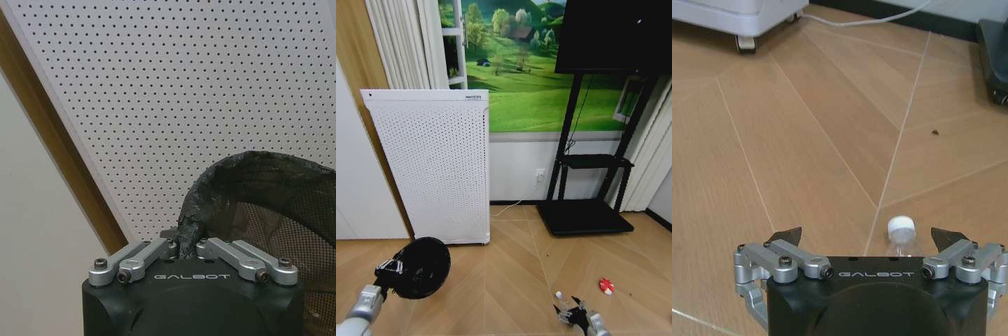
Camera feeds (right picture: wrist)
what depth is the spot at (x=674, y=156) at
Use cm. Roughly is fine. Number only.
42
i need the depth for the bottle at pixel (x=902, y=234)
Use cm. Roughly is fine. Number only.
32
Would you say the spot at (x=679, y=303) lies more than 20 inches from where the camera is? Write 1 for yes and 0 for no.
0
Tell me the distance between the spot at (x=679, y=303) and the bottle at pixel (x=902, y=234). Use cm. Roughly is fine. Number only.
25
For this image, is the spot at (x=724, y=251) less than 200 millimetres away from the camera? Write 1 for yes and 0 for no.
0
